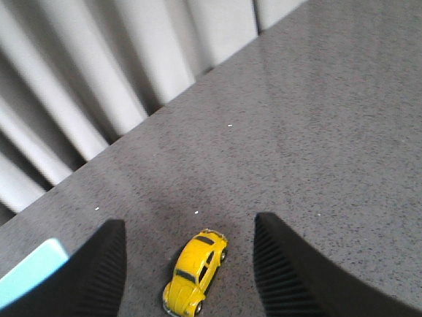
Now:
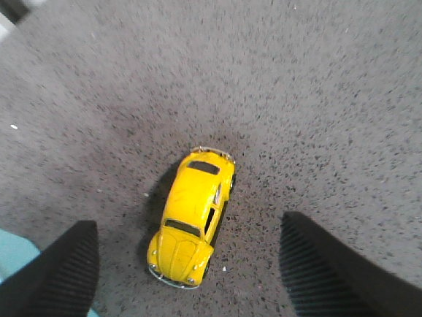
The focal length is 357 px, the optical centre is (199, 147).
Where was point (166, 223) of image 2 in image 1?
[176, 273]
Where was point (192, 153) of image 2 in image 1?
[201, 232]
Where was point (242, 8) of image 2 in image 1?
[247, 145]
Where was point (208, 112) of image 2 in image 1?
[216, 208]
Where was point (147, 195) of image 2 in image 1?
[170, 259]
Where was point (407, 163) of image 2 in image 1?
[339, 252]
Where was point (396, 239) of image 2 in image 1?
hidden
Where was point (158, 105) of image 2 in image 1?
[186, 201]
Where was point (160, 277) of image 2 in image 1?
[169, 310]
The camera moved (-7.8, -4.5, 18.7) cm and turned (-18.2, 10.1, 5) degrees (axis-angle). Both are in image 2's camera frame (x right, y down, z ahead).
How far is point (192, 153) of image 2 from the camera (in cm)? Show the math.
Match in image 1: (201, 232)
Lens distortion: small
Without the rotation = (201, 232) rotated by (18.2, -10.1, -5) degrees = (140, 119)
Parallax in x = 140 − 192 = -52 px
Pixels from centre = 140 − 199 = -59 px
Depth = (focal length × move right − pixels from centre × move ahead) / parallax = (357 × (-7.8) − (-59) × 18.7) / (-52) = (-2784.6 − (-1103.3)) / (-52) = -1681.3 / (-52) = 32.3 cm
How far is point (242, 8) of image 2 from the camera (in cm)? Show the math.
Match in image 1: (247, 145)
Lens distortion: small
Without the rotation = (247, 145) rotated by (18.2, -10.1, -5) degrees = (179, 26)
Parallax in x = 179 − 242 = -63 px
Pixels from centre = 179 − 199 = -20 px
Depth = (focal length × move right − pixels from centre × move ahead) / parallax = (357 × (-7.8) − (-20) × 18.7) / (-63) = (-2784.6 − (-374)) / (-63) = -2410.6 / (-63) = 38.3 cm
